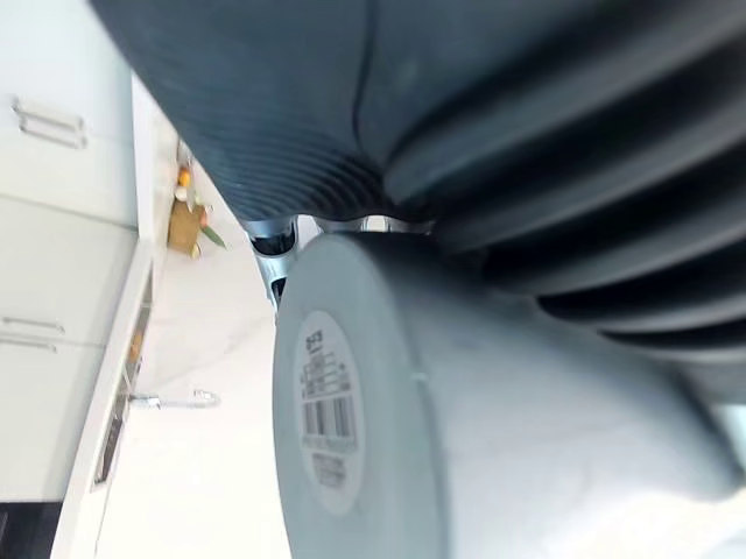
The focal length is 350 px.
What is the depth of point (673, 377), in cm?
6.3
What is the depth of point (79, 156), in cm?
87.9
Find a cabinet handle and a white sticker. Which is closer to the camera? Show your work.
Cabinet handle: at (50, 325), depth: about 86.2 cm
White sticker: at (330, 418), depth: about 7.7 cm
Comparison: 7.7 < 86.2
Closer: white sticker
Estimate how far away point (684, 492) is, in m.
0.062
